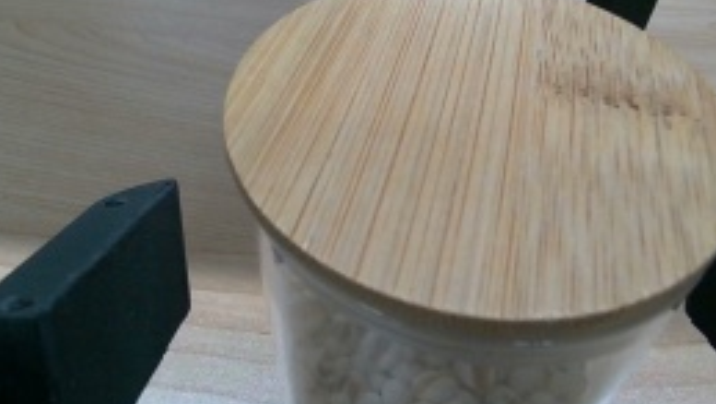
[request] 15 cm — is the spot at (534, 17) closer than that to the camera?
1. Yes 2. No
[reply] 1
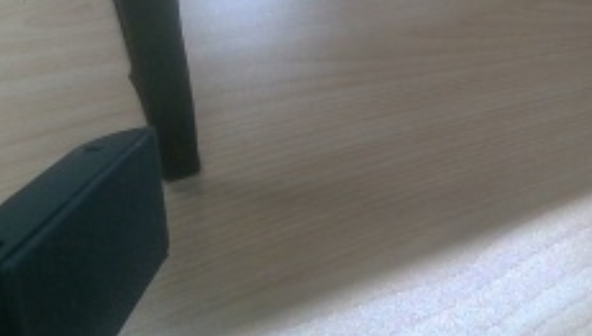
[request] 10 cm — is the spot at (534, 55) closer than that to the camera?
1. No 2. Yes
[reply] 1
